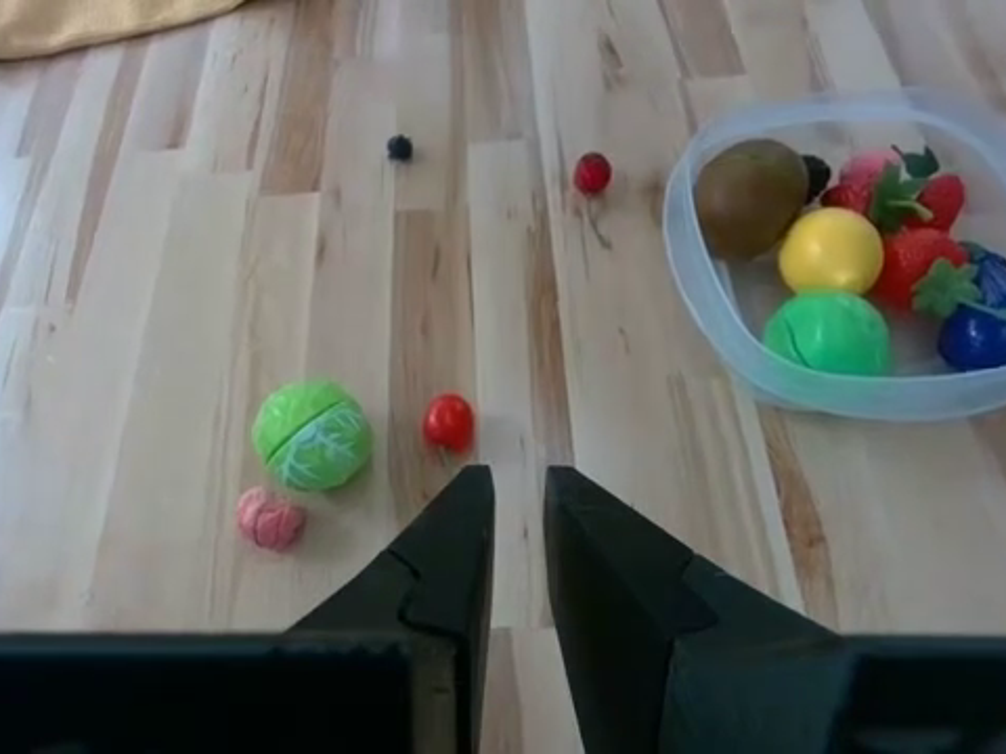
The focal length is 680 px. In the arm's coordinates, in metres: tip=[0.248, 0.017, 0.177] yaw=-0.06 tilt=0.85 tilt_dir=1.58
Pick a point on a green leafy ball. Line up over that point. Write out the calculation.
Green leafy ball: at (311, 428)
Spot straight below the gripper: (533, 652)
Error right in the image ~ -0.087 m
Error up in the image ~ 0.083 m
Image right, in the arm's axes = (cos(yaw), sin(yaw)) = (cos(-0.06), sin(-0.06)) = (0.998, -0.060)
Image up, in the arm's axes = (-sin(yaw), cos(yaw)) = (0.060, 0.998)
Move = error right * image right + error up * image up = -0.087 * (0.998, -0.060) + 0.083 * (0.060, 0.998) = (-0.082, 0.088) m
Target = tip + move = (0.248, 0.017) + (-0.082, 0.088) = (0.166, 0.105) m
Length of the move = sqrt((-0.082)**2 + 0.088**2) = 0.120 m
Lined up before the move (within 0.02 m)? 0.120 >= 0.02, so no
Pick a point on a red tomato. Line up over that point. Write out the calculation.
Red tomato: at (447, 428)
Spot straight below the gripper: (533, 652)
Error right in the image ~ -0.034 m
Error up in the image ~ 0.092 m
Image right, in the arm's axes = (cos(yaw), sin(yaw)) = (cos(-0.06), sin(-0.06)) = (0.998, -0.060)
Image up, in the arm's axes = (-sin(yaw), cos(yaw)) = (0.060, 0.998)
Move = error right * image right + error up * image up = -0.034 * (0.998, -0.060) + 0.092 * (0.060, 0.998) = (-0.028, 0.094) m
Target = tip + move = (0.248, 0.017) + (-0.028, 0.094) = (0.220, 0.111) m
Length of the move = sqrt((-0.028)**2 + 0.094**2) = 0.098 m
Lined up before the move (within 0.02 m)? 0.098 >= 0.02, so no
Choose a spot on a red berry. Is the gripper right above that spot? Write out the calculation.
Red berry: at (592, 168)
Spot straight below the gripper: (533, 652)
Error right in the image ~ 0.044 m
Error up in the image ~ 0.242 m
Image right, in the arm's axes = (cos(yaw), sin(yaw)) = (cos(-0.06), sin(-0.06)) = (0.998, -0.060)
Image up, in the arm's axes = (-sin(yaw), cos(yaw)) = (0.060, 0.998)
Move = error right * image right + error up * image up = 0.044 * (0.998, -0.060) + 0.242 * (0.060, 0.998) = (0.058, 0.239) m
Target = tip + move = (0.248, 0.017) + (0.058, 0.239) = (0.306, 0.256) m
Length of the move = sqrt(0.058**2 + 0.239**2) = 0.246 m
Lined up (within 0.02 m)? 0.246 >= 0.02, so no
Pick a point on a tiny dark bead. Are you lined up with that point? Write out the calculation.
Tiny dark bead: at (401, 145)
Spot straight below the gripper: (533, 652)
Error right in the image ~ -0.063 m
Error up in the image ~ 0.275 m
Image right, in the arm's axes = (cos(yaw), sin(yaw)) = (cos(-0.06), sin(-0.06)) = (0.998, -0.060)
Image up, in the arm's axes = (-sin(yaw), cos(yaw)) = (0.060, 0.998)
Move = error right * image right + error up * image up = -0.063 * (0.998, -0.060) + 0.275 * (0.060, 0.998) = (-0.046, 0.278) m
Target = tip + move = (0.248, 0.017) + (-0.046, 0.278) = (0.202, 0.295) m
Length of the move = sqrt((-0.046)**2 + 0.278**2) = 0.282 m
Lined up (within 0.02 m)? 0.282 >= 0.02, so no
